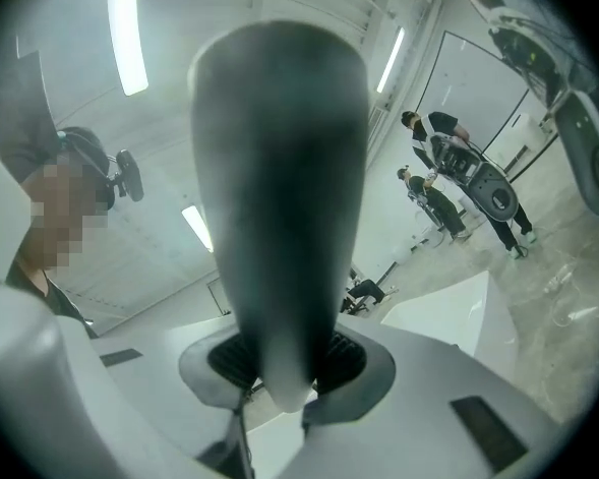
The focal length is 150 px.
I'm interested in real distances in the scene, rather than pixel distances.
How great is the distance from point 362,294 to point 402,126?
3.529m

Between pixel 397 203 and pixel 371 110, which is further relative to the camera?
pixel 397 203

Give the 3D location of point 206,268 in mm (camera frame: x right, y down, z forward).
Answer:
(-2097, 686, 3139)

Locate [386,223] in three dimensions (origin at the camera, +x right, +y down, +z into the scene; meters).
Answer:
(2.449, -0.441, 3.972)

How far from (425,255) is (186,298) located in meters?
5.207

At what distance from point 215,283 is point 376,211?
457.2 cm

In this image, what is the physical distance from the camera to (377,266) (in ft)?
13.128

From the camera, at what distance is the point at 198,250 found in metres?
2.537

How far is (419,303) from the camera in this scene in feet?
2.603

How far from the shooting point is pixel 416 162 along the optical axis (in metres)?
2.614

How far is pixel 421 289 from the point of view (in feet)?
6.217

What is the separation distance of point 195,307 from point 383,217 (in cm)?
517.0

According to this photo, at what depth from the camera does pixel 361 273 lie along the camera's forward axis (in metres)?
3.855

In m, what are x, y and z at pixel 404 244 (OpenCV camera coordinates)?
(2.712, 0.147, 3.564)

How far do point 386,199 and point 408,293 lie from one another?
2.490 m

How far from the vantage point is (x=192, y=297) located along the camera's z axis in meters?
2.841

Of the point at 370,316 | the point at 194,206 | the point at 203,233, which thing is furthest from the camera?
the point at 370,316

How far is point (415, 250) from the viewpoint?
349.3 cm

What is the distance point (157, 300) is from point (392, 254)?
18.492 feet

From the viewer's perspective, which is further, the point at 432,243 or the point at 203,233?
the point at 432,243

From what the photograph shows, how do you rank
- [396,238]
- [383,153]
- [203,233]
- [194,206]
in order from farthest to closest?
1. [396,238]
2. [383,153]
3. [203,233]
4. [194,206]

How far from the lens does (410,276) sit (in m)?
2.615

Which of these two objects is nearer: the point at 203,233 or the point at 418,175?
the point at 203,233
